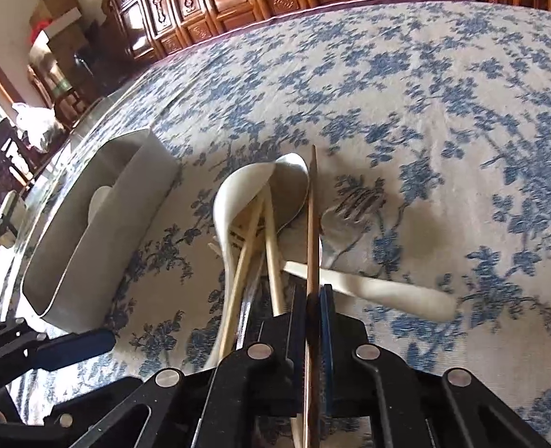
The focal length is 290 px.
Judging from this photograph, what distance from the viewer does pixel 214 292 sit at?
0.188 metres

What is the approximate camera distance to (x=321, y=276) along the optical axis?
0.523 ft

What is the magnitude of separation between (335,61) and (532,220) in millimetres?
286

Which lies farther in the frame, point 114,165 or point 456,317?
point 114,165

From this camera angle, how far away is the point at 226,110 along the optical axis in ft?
1.104

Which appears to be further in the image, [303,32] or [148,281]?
[303,32]

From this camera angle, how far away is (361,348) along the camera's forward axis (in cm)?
7.8

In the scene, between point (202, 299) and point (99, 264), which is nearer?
point (202, 299)

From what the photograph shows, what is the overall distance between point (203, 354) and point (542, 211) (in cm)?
22.6

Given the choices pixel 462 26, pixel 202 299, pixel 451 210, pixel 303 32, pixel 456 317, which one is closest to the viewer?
pixel 456 317

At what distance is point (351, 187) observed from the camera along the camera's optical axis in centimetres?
19.2

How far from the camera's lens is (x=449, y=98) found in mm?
206

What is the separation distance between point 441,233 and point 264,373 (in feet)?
0.411

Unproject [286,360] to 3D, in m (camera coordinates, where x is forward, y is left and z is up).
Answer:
(0.081, -0.003, -0.040)

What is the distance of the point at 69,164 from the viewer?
0.548m

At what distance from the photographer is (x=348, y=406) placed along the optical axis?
0.065m

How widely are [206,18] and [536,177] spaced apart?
152.5cm

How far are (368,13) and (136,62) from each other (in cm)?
167.8

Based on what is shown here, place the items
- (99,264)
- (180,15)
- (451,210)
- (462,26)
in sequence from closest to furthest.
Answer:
1. (451,210)
2. (99,264)
3. (462,26)
4. (180,15)

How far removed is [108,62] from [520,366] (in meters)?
2.220

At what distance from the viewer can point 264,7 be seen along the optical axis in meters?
1.040

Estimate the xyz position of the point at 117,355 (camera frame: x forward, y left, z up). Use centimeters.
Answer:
(19.0, 12.7, -10.1)

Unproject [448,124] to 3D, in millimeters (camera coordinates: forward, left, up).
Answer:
(190, -132, 78)
